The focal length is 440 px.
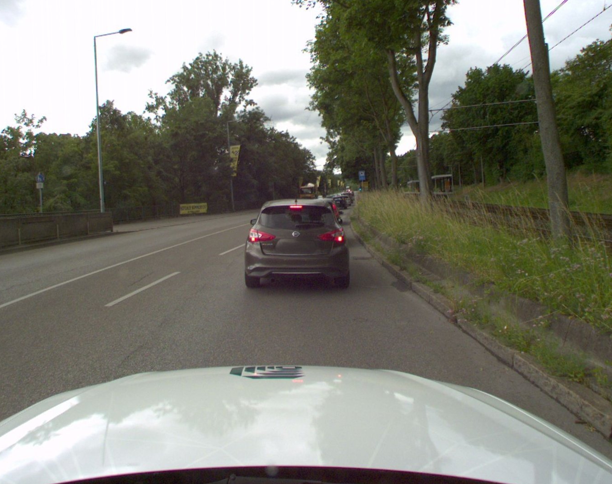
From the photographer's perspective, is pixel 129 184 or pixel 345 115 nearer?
pixel 345 115

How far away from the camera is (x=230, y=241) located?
52.0 ft

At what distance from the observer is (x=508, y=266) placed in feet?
18.2

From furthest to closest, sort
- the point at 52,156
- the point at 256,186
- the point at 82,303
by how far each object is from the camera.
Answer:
the point at 256,186 > the point at 52,156 > the point at 82,303

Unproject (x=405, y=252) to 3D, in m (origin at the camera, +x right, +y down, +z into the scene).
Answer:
(2.04, 0.18, 9.74)

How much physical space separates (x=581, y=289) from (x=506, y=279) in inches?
47.0

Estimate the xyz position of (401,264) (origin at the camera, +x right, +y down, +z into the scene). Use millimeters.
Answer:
(1765, 400, 8874)

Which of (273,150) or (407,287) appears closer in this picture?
(407,287)

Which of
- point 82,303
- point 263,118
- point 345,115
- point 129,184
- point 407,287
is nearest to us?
point 82,303

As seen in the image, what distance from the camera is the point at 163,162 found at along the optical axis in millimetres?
44473

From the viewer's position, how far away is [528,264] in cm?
518

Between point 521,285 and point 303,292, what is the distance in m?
3.17

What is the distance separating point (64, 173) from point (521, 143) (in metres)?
39.7

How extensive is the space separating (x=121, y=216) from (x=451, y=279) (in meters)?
29.1

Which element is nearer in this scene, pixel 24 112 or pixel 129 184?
pixel 24 112

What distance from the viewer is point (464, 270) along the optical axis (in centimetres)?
655

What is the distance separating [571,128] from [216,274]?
31372mm

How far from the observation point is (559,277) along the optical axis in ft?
15.1

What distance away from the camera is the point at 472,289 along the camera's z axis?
6.24m

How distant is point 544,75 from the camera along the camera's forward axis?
6608mm

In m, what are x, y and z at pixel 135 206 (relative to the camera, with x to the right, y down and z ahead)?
(-14.07, -2.83, 34.50)

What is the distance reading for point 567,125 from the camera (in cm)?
3159

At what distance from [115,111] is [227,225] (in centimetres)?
2080
